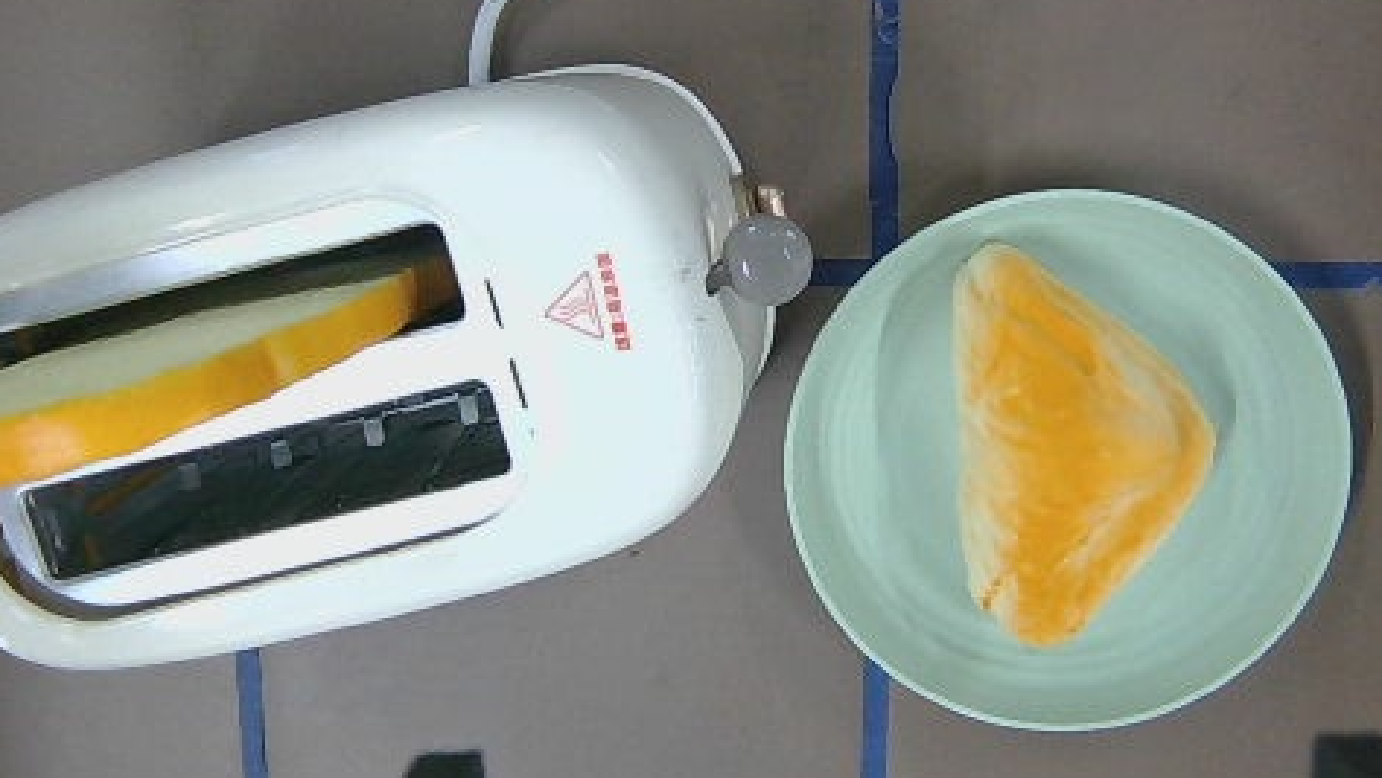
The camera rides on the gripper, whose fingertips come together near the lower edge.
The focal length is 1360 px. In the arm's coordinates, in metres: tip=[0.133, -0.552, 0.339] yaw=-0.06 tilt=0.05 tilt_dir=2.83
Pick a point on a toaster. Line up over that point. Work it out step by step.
Toaster: pixel (546, 415)
Going straight down, the gripper lands at: (868, 350)
Gap right in the image ≈ -0.083 m
Gap up in the image ≈ 0.007 m, after correcting for the viewing angle (in raw pixels, the point is below the landing spot)
Image right, in the arm's axes = (cos(yaw), sin(yaw)) = (cos(-0.06), sin(-0.06)) = (0.998, -0.060)
Image up, in the arm's axes = (-sin(yaw), cos(yaw)) = (0.060, 0.998)
Move = gap right · image right + gap up · image up = -0.083 · (0.998, -0.060) + 0.007 · (0.060, 0.998) = (-0.082, 0.012) m
Goal = tip + move = (0.133, -0.552) + (-0.082, 0.012) = (0.051, -0.540) m
Distance to move = √((-0.082)² + 0.012²) = 0.083 m
Lined up to begin with (within 0.02 m)? 0.083 ≥ 0.02, so no
